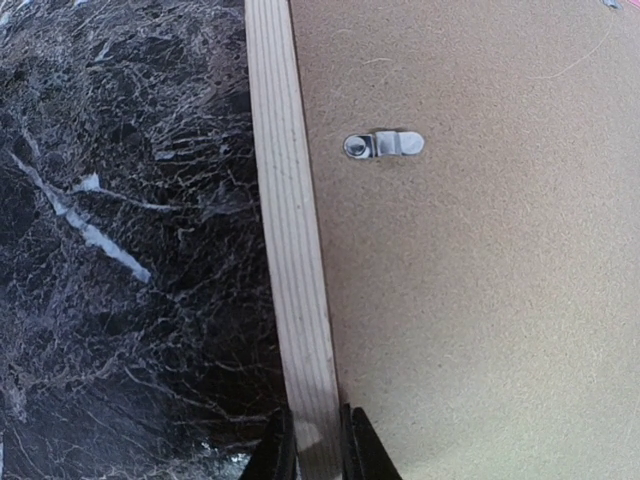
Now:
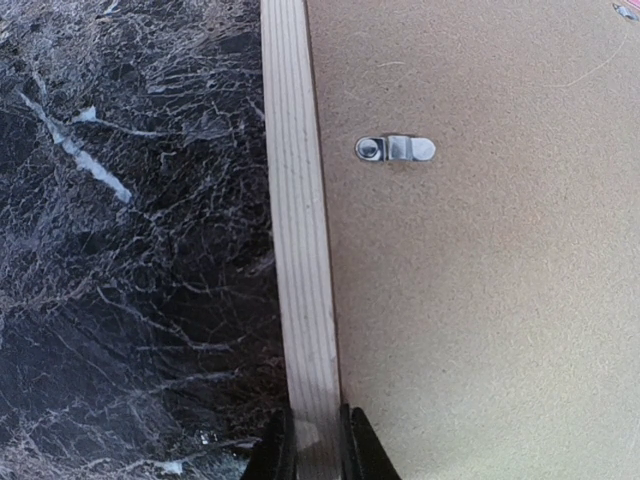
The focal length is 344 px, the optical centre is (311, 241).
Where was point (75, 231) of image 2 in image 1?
[93, 311]
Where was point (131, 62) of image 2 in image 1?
[132, 122]
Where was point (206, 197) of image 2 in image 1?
[232, 276]
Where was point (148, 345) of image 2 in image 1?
[184, 420]
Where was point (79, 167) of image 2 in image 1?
[88, 243]
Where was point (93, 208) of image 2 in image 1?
[110, 288]
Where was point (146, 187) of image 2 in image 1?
[166, 266]
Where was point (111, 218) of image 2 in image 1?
[131, 299]
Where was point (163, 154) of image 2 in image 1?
[180, 230]
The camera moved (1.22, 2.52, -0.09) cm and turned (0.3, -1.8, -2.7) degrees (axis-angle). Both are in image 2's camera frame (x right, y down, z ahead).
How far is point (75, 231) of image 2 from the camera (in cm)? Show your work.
In image 1: (93, 311)
Lens distortion: too large to triangulate
Depth by eye ≈ 10.6 cm
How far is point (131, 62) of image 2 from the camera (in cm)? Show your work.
In image 1: (132, 122)
Lens distortion: too large to triangulate
Depth by eye ≈ 11.0 cm
